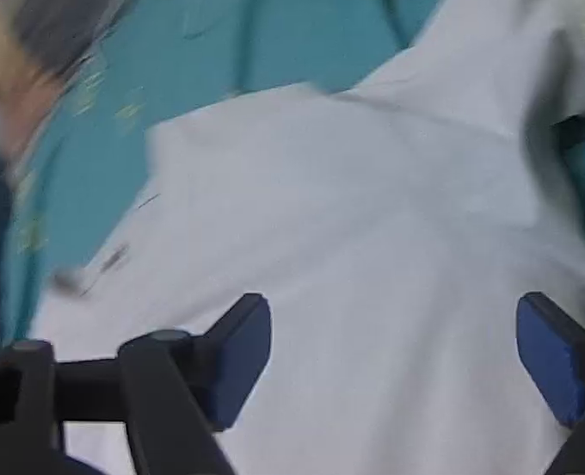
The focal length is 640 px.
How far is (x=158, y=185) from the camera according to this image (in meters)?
0.422

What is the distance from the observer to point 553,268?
209mm

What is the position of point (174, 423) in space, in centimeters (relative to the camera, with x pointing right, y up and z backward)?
(-1.5, -2.3, -7.5)

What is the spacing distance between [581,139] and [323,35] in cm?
21.4

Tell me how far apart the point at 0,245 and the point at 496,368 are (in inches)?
39.76

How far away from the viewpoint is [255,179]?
1.117ft

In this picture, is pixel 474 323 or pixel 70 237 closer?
pixel 474 323

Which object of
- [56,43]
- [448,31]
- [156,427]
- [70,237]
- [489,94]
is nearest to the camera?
[156,427]

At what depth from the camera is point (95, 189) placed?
0.587 meters

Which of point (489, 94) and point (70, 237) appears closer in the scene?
point (489, 94)

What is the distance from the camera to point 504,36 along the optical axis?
25.7 centimetres

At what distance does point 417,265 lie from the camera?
24.5 centimetres

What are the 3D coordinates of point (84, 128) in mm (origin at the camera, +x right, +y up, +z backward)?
(-240, 117, -701)

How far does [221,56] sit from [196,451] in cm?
45.8

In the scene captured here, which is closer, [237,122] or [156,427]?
[156,427]

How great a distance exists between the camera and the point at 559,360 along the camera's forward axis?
99mm

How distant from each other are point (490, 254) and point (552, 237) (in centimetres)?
2.4

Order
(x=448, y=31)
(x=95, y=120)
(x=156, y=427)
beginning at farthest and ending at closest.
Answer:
(x=95, y=120) > (x=448, y=31) > (x=156, y=427)

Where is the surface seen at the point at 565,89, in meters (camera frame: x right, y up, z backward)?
(0.104, 0.056, -0.226)

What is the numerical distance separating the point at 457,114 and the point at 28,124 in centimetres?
79.6

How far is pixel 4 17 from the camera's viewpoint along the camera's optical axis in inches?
34.76

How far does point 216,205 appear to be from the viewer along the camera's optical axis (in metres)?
0.356

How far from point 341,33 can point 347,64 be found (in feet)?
0.110
